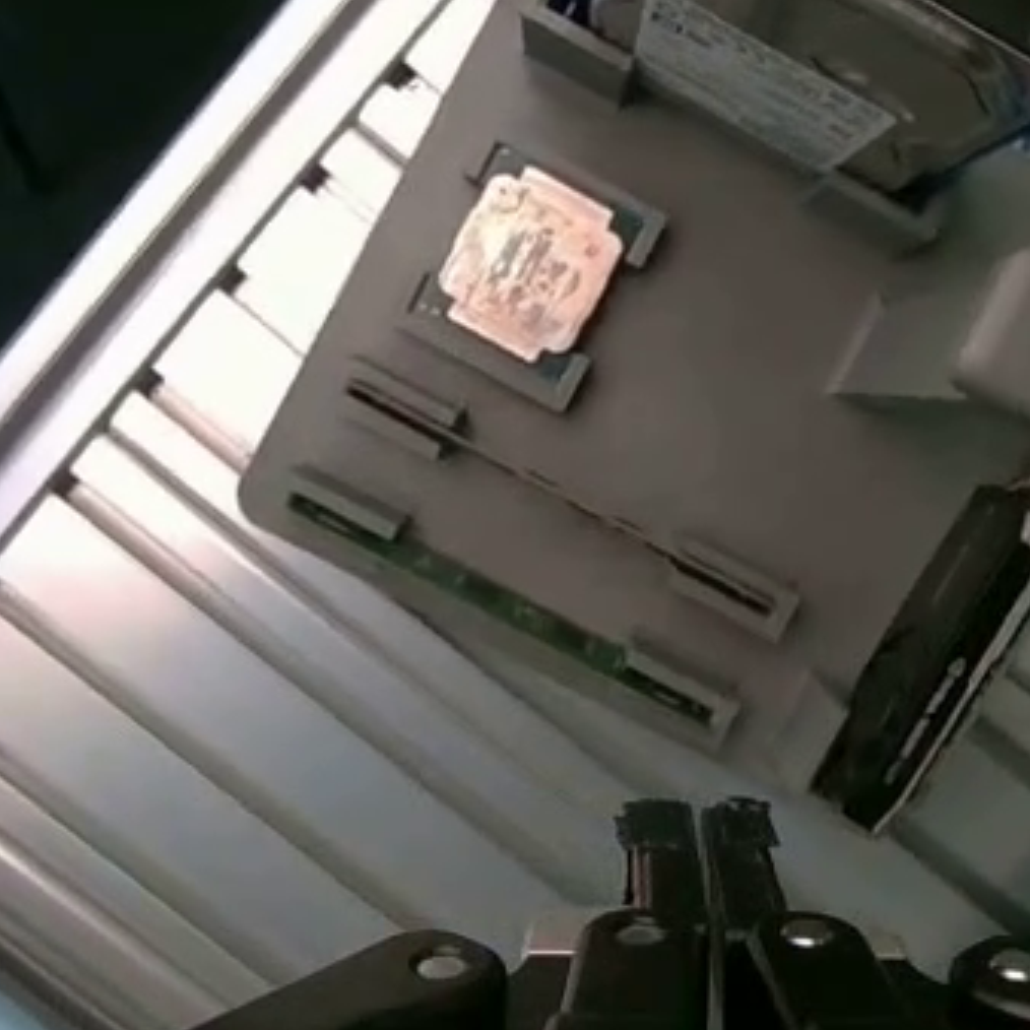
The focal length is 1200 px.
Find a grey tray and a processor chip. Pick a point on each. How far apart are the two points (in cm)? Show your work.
Grey tray: at (812, 428), depth ≈ 36.2 cm
Processor chip: at (540, 254), depth ≈ 34.2 cm
Difference across the image ≈ 9.4 cm
Depth difference = 36.2 − 34.2 = 2.0 cm
Distance = √(difference across the image² + depth difference²) = √(9.4² + 2.0²) = 9.6 cm
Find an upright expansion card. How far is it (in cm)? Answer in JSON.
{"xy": [964, 610], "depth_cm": 29.6}
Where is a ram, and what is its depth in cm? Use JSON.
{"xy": [522, 601], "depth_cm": 35.4}
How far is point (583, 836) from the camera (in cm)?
37.4
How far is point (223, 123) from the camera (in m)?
0.359
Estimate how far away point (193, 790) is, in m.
0.369
